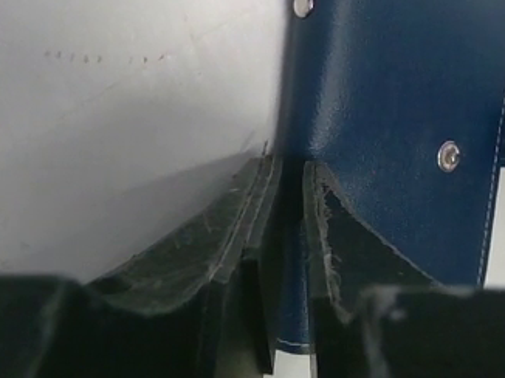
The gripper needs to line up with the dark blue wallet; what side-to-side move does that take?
From here, 0.029 m right.
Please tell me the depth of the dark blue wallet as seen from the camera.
Approximately 0.158 m.
